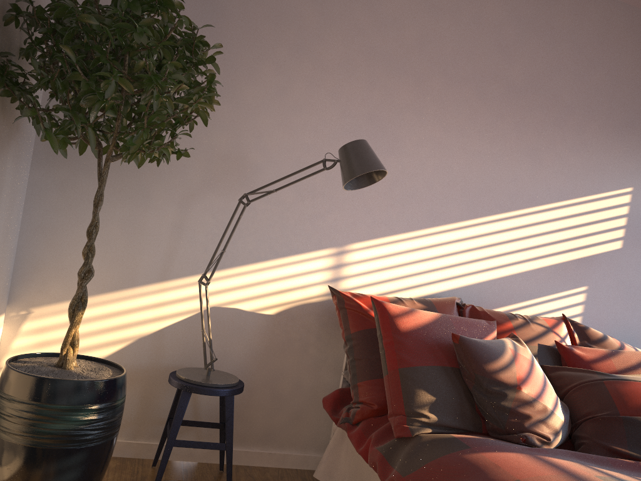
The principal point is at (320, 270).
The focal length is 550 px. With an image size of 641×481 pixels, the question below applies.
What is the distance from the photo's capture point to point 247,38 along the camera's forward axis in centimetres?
270

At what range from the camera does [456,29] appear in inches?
118

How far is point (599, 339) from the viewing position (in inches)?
119

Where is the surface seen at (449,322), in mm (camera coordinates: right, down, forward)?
(584, 232, 2517)

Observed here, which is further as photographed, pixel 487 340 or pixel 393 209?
pixel 393 209

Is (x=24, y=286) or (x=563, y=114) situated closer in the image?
(x=24, y=286)

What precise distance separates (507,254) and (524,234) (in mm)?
158

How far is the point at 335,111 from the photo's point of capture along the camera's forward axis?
2845mm

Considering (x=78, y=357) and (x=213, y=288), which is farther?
(x=213, y=288)

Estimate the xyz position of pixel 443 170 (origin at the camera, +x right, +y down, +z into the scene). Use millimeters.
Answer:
(672, -548, 3030)

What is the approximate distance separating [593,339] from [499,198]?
0.92 metres

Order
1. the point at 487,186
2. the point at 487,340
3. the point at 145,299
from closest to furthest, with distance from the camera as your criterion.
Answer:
the point at 487,340
the point at 145,299
the point at 487,186

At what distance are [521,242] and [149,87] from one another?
227 centimetres

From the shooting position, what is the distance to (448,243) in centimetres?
307

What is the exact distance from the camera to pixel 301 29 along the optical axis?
2.77 meters

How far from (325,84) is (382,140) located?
16.2 inches

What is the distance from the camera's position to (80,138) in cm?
215

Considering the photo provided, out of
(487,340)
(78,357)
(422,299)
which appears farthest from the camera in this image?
(422,299)

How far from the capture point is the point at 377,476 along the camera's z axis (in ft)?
7.73

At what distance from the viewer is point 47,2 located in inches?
90.5

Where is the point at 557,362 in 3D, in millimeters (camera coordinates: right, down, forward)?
(1194, 460, 2793)

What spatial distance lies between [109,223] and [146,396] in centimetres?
84

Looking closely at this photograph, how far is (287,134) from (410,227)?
0.82 m
